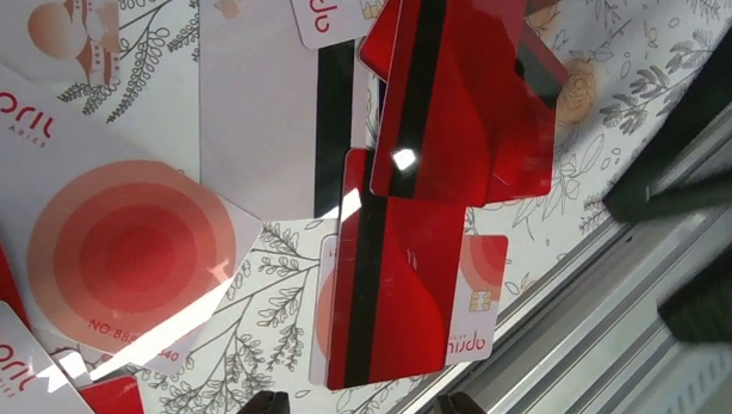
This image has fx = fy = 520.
<question>Let me know the depth of pixel (x=95, y=1). Reply in plain English.</question>
<answer>That's 12.7 centimetres.</answer>
<question>camera to the red striped card at (x=399, y=294) distance pls
Reply in plain English.</question>
<answer>The depth is 19.0 centimetres.</answer>
<question>Please identify which of pixel (x=430, y=134) and pixel (x=218, y=254) is nearest the camera. Reply in plain English.</question>
<answer>Pixel (x=218, y=254) is closer.</answer>
<question>How far off is pixel (x=188, y=214) from whoever took this picture? Reply in plain English.</question>
<answer>The depth is 14.7 centimetres.</answer>
<question>How far from pixel (x=308, y=100) is the red striped card at (x=399, y=294)? Reply in plain English.</question>
<answer>That's roughly 7.7 centimetres.</answer>
